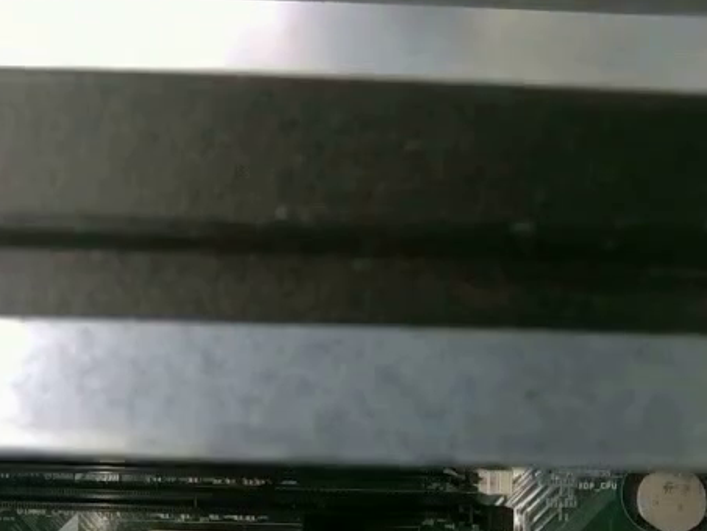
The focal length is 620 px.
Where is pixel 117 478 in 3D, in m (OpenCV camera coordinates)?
(-0.066, 0.060, 0.164)

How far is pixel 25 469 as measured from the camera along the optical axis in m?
0.161

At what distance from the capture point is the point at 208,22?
0.702 feet

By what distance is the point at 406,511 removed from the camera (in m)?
0.173

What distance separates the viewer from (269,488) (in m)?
0.169

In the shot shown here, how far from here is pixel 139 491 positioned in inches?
6.32

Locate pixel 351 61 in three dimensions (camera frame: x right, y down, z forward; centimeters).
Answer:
(-0.1, -6.9, 21.7)

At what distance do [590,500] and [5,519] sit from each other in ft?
0.546

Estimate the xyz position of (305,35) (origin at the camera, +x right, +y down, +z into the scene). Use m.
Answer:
(-0.017, -0.079, 0.217)

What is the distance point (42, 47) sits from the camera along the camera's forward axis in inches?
8.08

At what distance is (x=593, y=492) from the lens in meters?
0.180

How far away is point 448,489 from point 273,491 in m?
0.049

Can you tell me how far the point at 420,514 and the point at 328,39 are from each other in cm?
15.7

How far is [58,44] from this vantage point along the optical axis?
0.677 feet

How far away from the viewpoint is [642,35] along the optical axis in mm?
230
